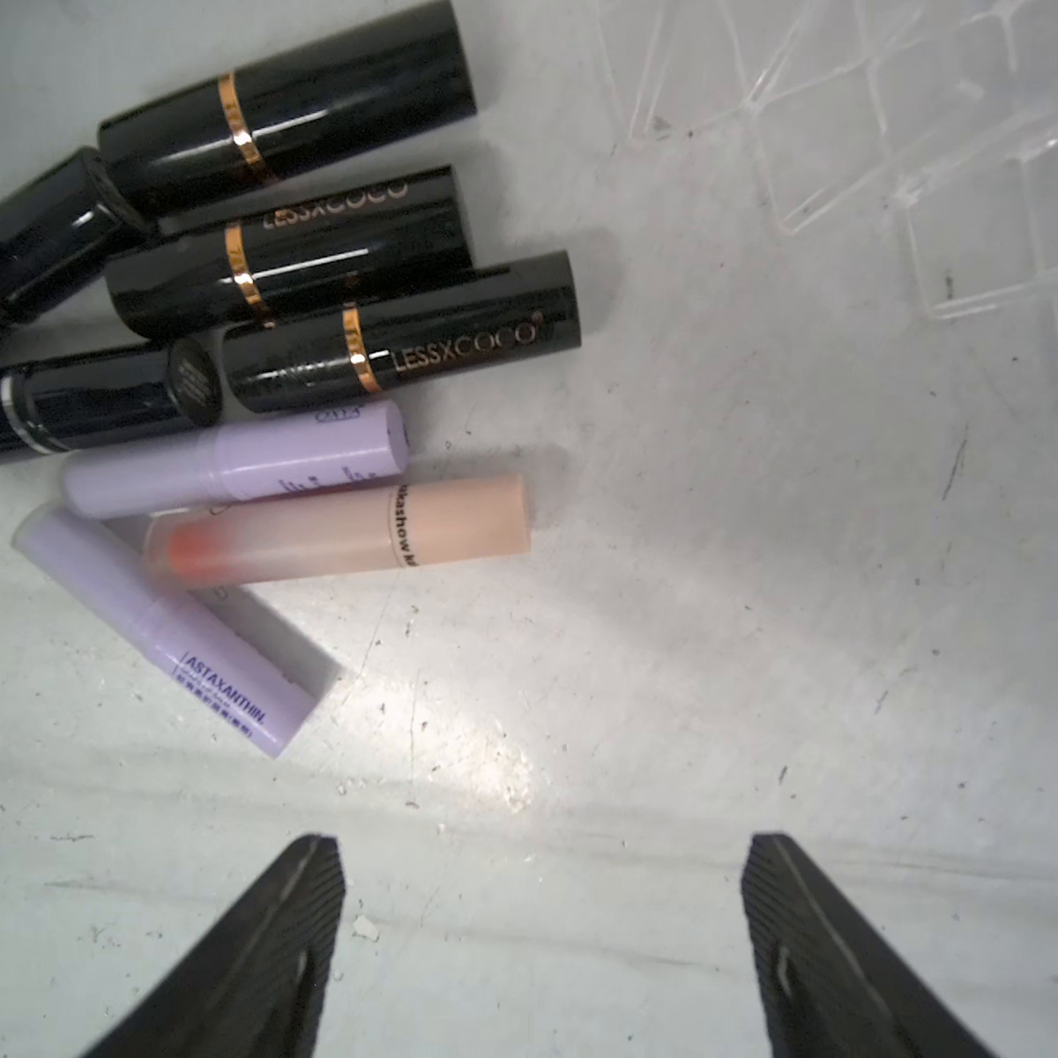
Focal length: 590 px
Measuring sideways from the lavender tube at pixel (168, 626), which edge of the frame, right or left, could a ruler reach only in the longest distance?
right

If a hook dragged the lavender tube at pixel (168, 626) horizontally until it reached the nearer side edge of the picture, would it move right or left?
left

